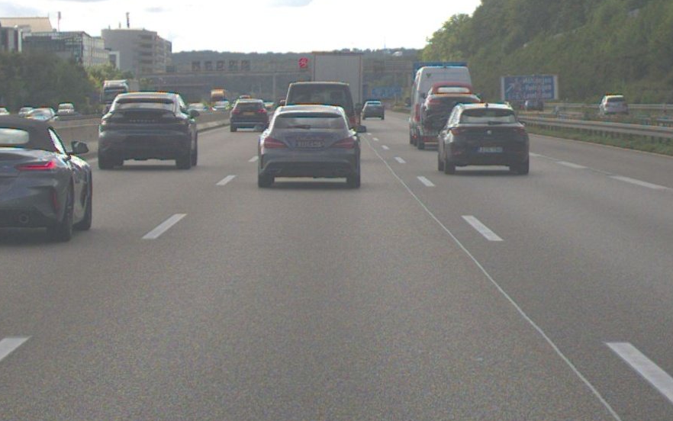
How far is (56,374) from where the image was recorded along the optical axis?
570 inches

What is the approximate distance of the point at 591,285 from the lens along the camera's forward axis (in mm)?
21139

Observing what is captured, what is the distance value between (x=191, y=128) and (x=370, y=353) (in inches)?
1533

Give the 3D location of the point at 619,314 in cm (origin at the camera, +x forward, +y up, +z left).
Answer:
(1851, -73, -200)

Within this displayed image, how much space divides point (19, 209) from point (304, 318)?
7.50 m

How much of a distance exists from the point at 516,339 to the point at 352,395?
3.51 meters

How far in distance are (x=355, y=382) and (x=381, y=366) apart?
0.56 meters

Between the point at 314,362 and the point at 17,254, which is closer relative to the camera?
the point at 314,362

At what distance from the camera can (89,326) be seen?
57.3ft

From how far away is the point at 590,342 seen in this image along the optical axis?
1642 centimetres

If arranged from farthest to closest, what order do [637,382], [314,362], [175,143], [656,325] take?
[175,143] → [656,325] → [314,362] → [637,382]

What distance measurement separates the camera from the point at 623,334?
674 inches

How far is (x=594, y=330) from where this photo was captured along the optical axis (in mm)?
17269

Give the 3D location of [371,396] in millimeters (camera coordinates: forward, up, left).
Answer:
(13585, -954, -186)

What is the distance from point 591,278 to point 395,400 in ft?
29.8

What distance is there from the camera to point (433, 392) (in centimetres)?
1377

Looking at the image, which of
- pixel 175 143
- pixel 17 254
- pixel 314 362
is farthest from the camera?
pixel 175 143

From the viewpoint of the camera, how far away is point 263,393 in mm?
13542

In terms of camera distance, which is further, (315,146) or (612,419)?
(315,146)

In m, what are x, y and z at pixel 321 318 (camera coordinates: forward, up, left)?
(18.23, -0.75, 0.10)

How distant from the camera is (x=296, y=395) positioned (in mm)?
13525

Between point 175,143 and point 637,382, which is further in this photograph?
point 175,143

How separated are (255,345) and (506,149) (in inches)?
1409
